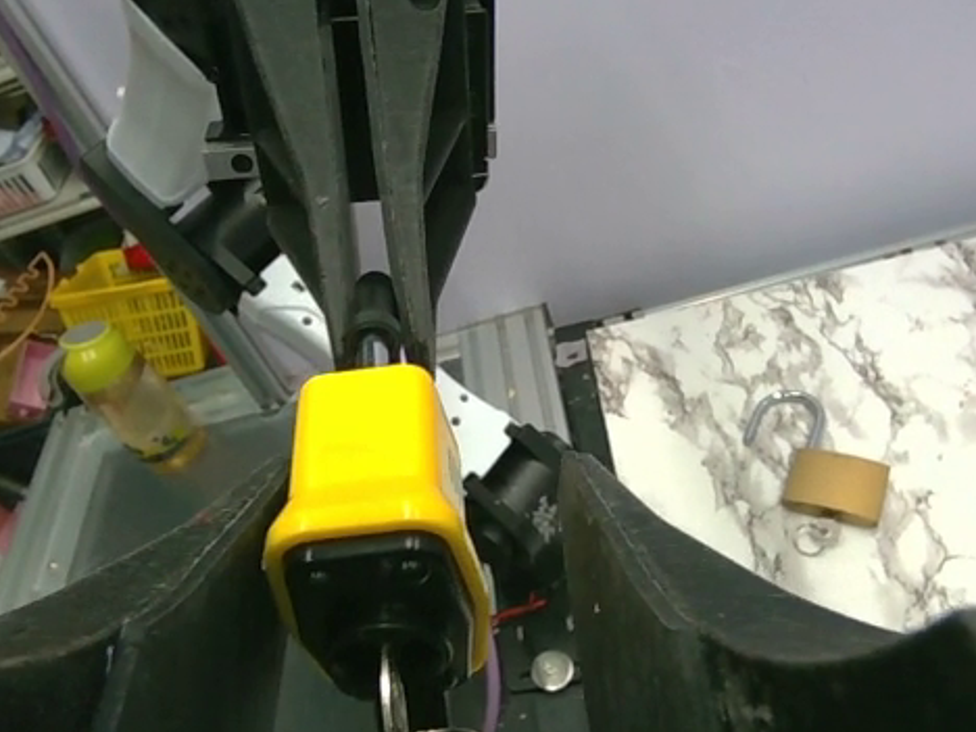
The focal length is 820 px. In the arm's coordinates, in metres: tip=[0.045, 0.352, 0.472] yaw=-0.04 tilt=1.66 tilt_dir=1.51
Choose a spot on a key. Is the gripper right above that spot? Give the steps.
Key: pixel (393, 693)
Spot straight below the gripper: (430, 471)
Error right in the picture ≈ -0.002 m
Error up in the picture ≈ -0.043 m
Picture right, in the arm's axes = (cos(yaw), sin(yaw)) = (cos(-0.04), sin(-0.04)) = (0.999, -0.040)
Picture up, in the arm's axes = (-sin(yaw), cos(yaw)) = (0.040, 0.999)
Move = error right · picture right + error up · picture up = -0.002 · (0.999, -0.040) + (-0.043) · (0.040, 0.999) = (-0.004, -0.043) m
Goal = tip + move = (0.045, 0.352) + (-0.004, -0.043) = (0.041, 0.309) m
Distance to move = √((-0.004)² + (-0.043)²) = 0.043 m
Lined up (within 0.02 m)? 0.043 ≥ 0.02, so no
